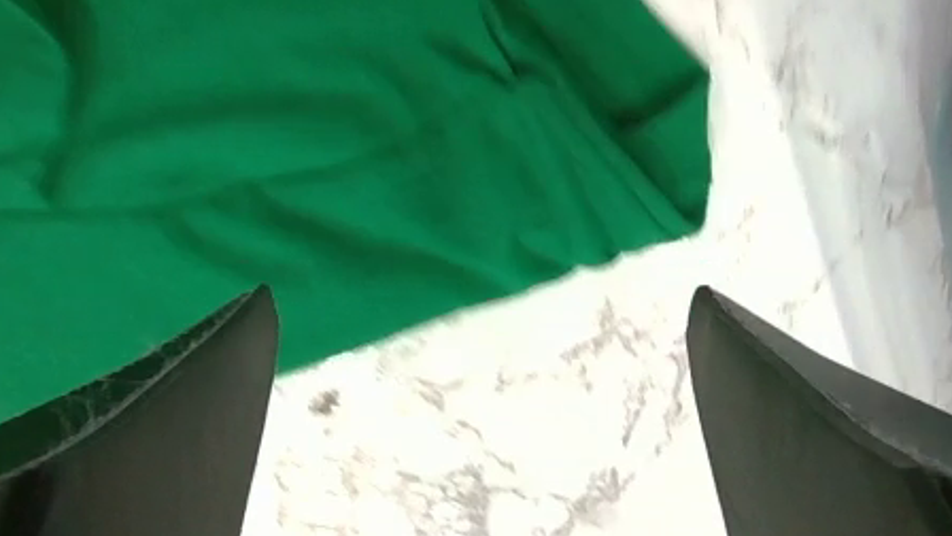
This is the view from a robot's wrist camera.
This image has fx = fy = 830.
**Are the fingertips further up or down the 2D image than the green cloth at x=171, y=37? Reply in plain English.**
The fingertips are further down in the 2D image.

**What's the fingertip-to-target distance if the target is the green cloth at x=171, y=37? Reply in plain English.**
It's 0.122 m.

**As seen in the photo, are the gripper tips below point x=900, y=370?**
No.

